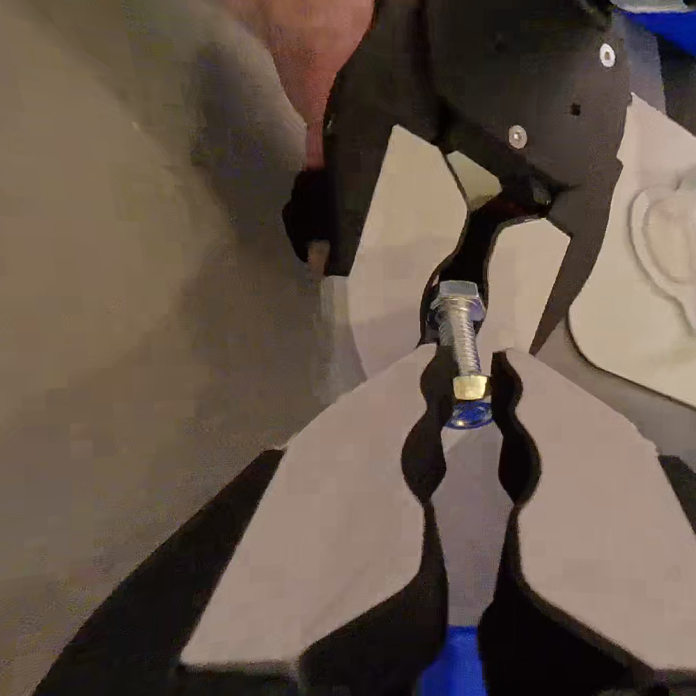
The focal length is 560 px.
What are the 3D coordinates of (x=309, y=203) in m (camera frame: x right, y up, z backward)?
(-0.008, 0.040, -0.174)

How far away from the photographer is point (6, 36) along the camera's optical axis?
26.7cm

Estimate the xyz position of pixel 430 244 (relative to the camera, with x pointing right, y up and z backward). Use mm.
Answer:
(24, 26, -152)

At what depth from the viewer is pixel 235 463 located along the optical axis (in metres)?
0.24

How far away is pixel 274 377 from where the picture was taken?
0.26 metres

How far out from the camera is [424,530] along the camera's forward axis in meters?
0.08

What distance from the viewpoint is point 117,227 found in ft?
0.84

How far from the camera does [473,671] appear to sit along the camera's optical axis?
19.7 cm

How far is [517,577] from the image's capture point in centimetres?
6.7

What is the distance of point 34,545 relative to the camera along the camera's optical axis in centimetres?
21.4

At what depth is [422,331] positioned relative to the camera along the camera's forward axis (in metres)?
0.15

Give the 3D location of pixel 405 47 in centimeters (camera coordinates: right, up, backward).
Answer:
(1.6, 7.3, -14.7)
